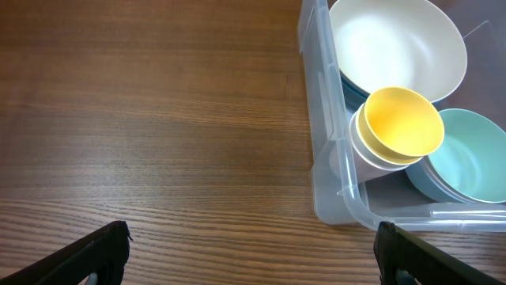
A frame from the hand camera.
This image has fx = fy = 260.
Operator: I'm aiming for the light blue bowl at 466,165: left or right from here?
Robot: right
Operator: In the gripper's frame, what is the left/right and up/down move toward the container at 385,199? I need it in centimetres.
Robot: right: 17.5 centimetres, down: 14.4 centimetres
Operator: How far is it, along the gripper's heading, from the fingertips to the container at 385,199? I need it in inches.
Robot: 8.0 inches
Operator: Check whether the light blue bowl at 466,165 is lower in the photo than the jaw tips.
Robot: no
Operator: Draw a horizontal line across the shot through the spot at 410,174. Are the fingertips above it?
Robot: no
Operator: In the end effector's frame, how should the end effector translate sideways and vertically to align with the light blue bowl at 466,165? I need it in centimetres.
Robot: right: 28.8 centimetres, down: 10.5 centimetres
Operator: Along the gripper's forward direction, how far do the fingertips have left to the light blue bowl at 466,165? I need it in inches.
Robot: 8.9 inches
